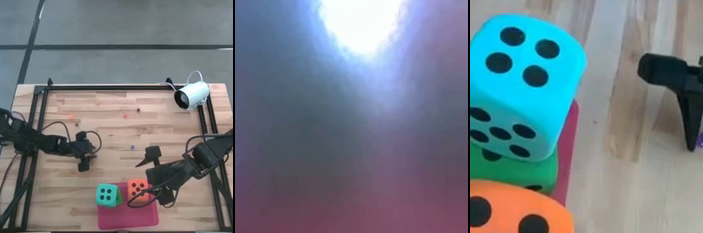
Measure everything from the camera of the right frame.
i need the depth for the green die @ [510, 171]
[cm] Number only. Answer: 29.8
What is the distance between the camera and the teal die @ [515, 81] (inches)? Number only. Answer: 9.6
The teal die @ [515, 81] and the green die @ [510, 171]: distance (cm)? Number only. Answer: 8.7
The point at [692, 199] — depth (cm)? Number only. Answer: 41.1
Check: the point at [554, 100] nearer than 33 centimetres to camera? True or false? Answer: true
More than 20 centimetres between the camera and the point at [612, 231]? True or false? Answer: true
